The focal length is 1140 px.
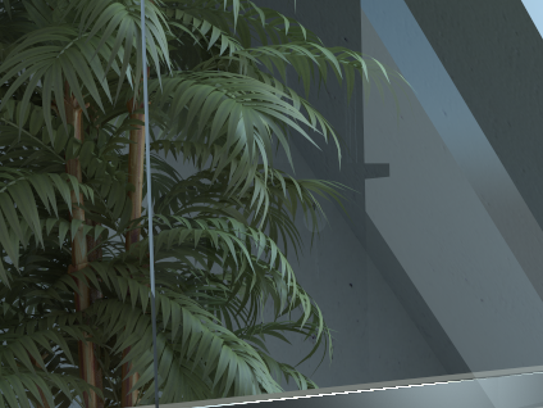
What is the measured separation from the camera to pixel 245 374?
0.65 meters

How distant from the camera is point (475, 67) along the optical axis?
73 centimetres

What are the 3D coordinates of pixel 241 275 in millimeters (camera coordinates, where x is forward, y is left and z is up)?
(646, 17, -41)

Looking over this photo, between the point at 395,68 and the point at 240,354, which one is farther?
the point at 395,68

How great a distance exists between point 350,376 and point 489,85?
21 centimetres

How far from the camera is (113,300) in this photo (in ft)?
5.66

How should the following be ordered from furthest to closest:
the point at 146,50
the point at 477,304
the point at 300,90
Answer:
the point at 477,304, the point at 300,90, the point at 146,50

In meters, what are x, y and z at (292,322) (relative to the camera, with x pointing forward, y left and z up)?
(0.66, -0.01, -0.07)

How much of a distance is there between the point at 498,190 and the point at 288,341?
18cm

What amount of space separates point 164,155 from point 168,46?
0.06 metres

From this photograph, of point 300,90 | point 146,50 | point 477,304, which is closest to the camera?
point 146,50

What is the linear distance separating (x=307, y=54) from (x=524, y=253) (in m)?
0.20

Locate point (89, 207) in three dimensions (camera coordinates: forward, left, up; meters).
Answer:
(1.81, 0.29, -0.01)

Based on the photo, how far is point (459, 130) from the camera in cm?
72

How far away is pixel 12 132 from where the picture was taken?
5.61 ft

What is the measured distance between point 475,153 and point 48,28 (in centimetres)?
89

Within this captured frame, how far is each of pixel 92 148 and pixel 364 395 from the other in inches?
43.5

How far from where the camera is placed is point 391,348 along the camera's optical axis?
69 centimetres

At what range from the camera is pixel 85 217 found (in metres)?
1.81

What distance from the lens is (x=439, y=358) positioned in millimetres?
710

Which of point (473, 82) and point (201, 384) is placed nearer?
point (201, 384)

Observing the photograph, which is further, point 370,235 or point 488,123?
point 488,123

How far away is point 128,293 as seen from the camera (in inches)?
70.6
